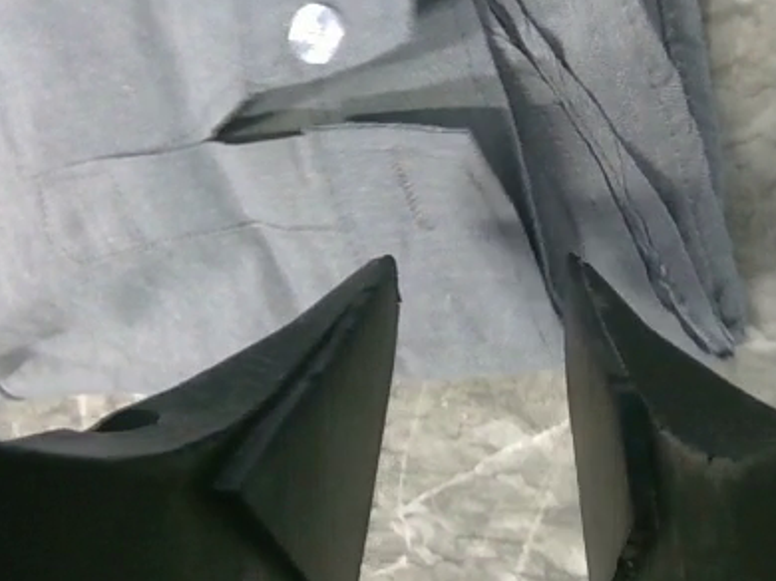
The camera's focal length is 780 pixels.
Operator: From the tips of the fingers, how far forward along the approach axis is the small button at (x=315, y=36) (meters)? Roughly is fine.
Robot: 0.04 meters forward.
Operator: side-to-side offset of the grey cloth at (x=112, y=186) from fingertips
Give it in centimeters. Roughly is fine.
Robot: Roughly 10 centimeters to the left.
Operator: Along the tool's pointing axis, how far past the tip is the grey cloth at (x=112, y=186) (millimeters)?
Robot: About 51 millimeters.
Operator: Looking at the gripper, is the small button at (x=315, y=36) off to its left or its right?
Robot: Left, that's it.
